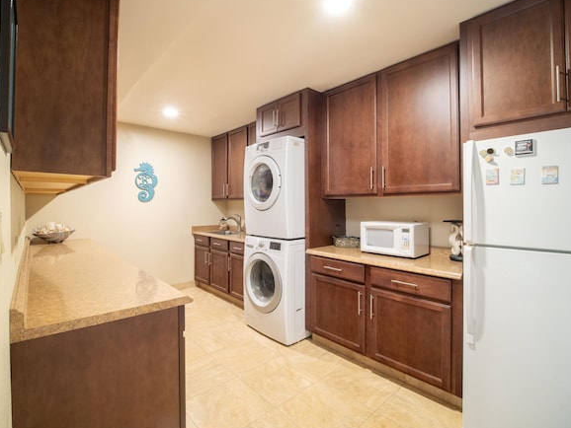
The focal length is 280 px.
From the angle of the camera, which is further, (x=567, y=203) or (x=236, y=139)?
(x=236, y=139)

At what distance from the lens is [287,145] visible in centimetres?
245

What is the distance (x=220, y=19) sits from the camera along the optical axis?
5.27ft

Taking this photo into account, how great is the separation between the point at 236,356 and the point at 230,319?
2.62ft

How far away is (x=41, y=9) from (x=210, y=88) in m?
1.70

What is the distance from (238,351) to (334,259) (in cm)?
116

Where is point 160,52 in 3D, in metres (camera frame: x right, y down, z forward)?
(-0.84, -1.08, 1.82)

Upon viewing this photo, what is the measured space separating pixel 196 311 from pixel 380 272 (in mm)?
2328

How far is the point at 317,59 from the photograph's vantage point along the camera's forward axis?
208 cm

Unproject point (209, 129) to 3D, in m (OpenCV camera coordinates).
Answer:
(-1.12, -1.25, 4.05)

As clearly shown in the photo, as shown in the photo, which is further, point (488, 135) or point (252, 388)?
point (252, 388)

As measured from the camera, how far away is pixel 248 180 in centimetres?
288

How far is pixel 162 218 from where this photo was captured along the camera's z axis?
4.06 meters

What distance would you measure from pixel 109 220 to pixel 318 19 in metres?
3.42

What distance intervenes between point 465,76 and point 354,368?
219cm

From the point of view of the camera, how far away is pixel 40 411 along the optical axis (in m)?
0.92

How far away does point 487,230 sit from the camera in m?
1.44

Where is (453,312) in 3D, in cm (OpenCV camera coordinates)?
(102, 59, 174)

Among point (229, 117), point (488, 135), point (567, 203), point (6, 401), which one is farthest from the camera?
point (229, 117)

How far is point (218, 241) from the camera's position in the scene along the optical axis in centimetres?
383

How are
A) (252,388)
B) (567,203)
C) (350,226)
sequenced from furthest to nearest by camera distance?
(350,226) > (252,388) > (567,203)

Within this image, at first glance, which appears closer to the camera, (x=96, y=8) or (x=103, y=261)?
(x=96, y=8)

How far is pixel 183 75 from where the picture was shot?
2327 millimetres
